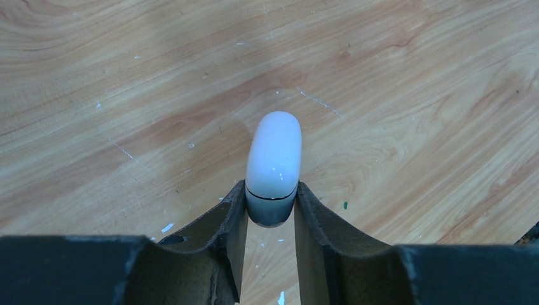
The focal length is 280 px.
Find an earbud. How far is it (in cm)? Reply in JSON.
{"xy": [274, 161], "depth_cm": 11.1}
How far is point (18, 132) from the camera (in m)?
0.145
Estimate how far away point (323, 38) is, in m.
0.204
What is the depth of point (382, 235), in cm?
23.4
